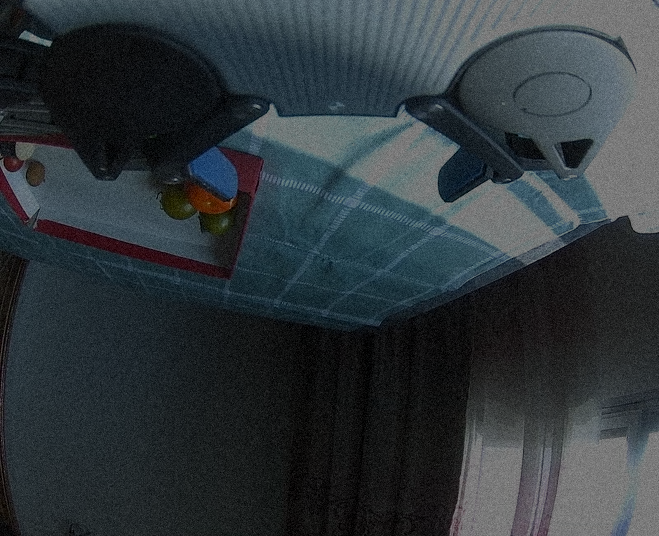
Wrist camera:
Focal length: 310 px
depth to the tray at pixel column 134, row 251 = 31.9 cm
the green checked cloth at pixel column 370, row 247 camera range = 32.5 cm
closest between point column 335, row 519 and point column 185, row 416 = point column 335, row 519
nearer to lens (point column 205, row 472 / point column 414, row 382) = point column 414, row 382
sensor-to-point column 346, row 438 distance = 90.9 cm
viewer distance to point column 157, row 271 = 46.0 cm
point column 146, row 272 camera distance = 46.5 cm
